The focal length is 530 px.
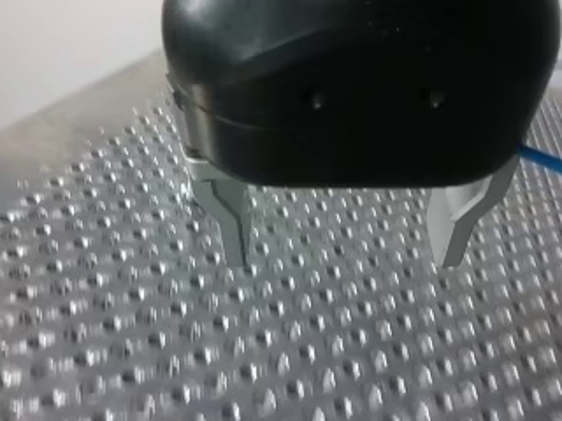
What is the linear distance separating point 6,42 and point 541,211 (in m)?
1.446

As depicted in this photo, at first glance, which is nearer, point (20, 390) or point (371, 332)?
point (20, 390)

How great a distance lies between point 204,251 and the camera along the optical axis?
27.4 cm

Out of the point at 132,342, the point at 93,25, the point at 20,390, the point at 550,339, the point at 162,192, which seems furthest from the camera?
the point at 93,25

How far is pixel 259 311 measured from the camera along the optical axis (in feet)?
0.805

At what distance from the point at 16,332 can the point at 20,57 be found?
4.678 feet

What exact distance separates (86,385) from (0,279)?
0.070m

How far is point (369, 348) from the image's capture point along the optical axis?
0.237m

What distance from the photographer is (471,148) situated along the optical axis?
8.7cm

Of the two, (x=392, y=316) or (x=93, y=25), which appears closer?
(x=392, y=316)

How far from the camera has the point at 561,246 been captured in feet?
1.126

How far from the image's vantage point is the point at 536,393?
0.761 feet

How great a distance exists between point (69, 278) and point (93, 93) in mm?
208

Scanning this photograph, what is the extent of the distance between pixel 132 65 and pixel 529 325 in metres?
0.372

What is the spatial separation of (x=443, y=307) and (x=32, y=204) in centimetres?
21.9

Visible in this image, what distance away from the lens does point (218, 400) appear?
202 mm

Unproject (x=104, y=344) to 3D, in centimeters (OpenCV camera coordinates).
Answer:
(-7.0, 5.3, 21.4)

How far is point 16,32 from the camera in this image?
140.3cm

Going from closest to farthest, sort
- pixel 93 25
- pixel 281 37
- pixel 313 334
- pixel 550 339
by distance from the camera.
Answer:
pixel 281 37 < pixel 313 334 < pixel 550 339 < pixel 93 25

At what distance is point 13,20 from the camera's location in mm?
1388

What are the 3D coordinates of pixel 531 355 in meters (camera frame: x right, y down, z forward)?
(0.121, 0.070, 0.252)

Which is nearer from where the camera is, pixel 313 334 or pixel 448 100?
pixel 448 100

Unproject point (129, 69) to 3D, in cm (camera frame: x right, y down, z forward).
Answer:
(-12.8, -11.9, 46.3)
